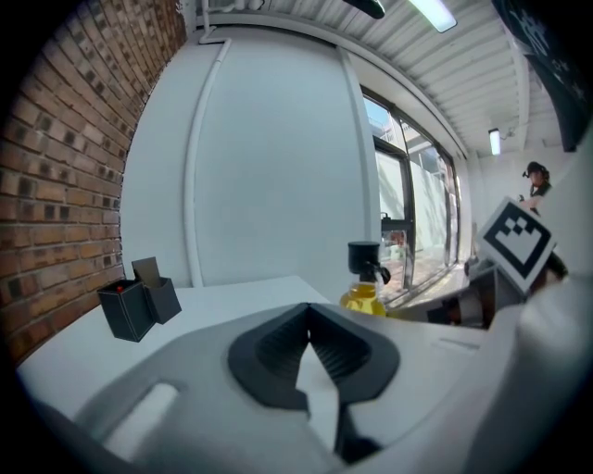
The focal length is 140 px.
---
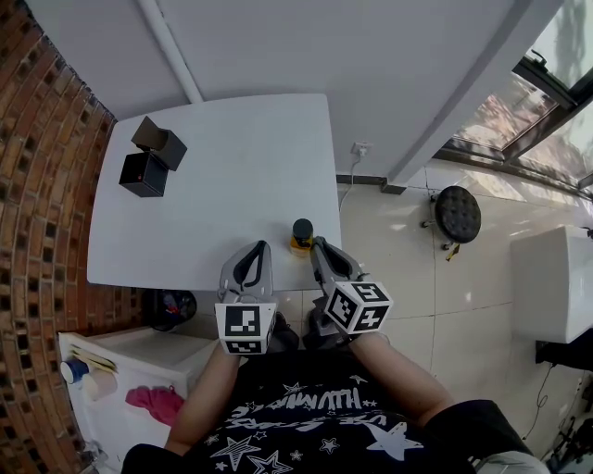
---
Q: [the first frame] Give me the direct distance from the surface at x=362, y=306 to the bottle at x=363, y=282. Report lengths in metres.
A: ~0.026 m.
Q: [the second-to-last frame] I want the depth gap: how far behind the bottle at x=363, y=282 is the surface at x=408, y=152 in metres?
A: ~1.052 m.
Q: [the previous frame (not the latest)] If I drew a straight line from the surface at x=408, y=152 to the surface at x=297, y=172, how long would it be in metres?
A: ~1.471 m.
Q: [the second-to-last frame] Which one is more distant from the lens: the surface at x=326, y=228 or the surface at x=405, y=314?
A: The surface at x=326, y=228.
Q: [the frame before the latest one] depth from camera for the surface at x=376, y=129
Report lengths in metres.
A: ~1.089 m.
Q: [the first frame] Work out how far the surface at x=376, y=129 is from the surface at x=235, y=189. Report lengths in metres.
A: ~1.443 m.
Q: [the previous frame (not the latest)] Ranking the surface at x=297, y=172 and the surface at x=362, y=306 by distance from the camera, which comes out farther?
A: The surface at x=297, y=172.
